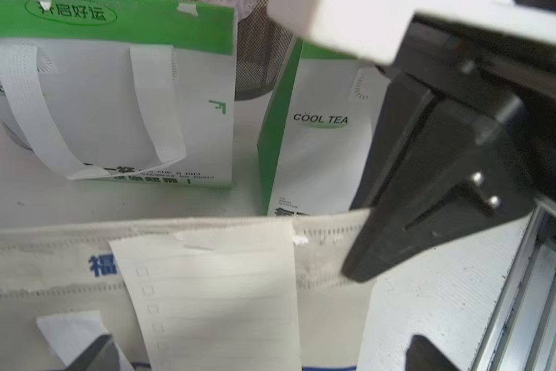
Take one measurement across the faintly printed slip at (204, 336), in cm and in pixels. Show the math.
Physical size ≈ 7.2 cm
Edge pixels: (145, 343), (298, 326)
Size in the image = √((298 - 145)² + (343 - 326)²) = 154 px
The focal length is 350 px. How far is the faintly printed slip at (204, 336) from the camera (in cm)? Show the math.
Distance = focal length × physical size / size in the image = 350 × 7.2 / 154 = 16.4 cm
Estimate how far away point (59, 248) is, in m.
0.145
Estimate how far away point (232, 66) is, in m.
0.246
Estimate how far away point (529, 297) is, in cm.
40.4
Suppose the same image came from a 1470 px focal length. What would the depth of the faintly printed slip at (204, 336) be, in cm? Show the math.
Distance = focal length × physical size / size in the image = 1470 × 7.2 / 154 = 68.7 cm
